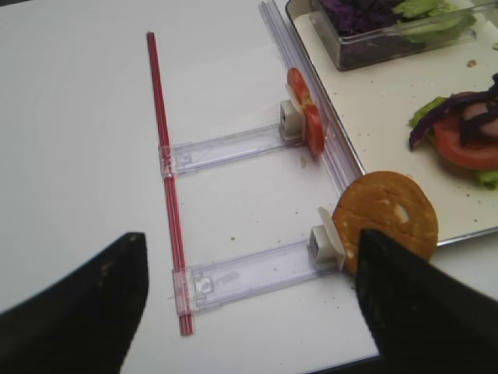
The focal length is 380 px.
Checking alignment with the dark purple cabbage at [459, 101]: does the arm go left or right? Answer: right
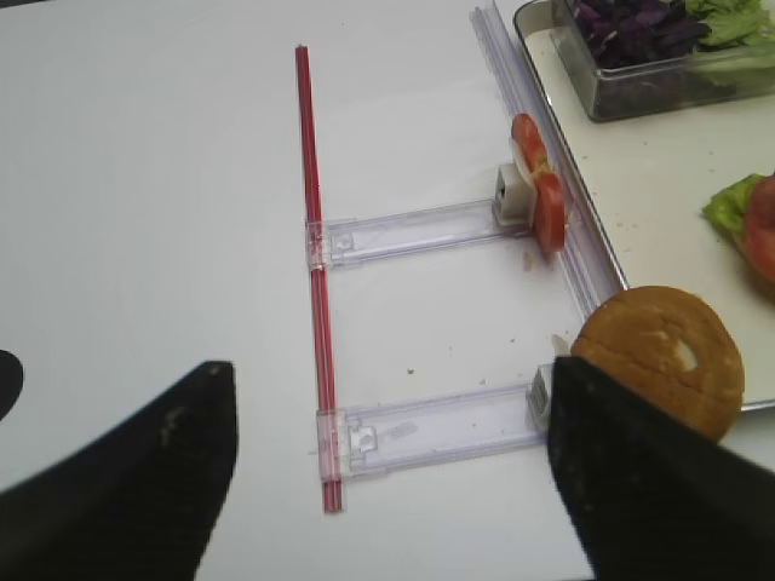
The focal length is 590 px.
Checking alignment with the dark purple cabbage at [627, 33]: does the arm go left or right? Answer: right
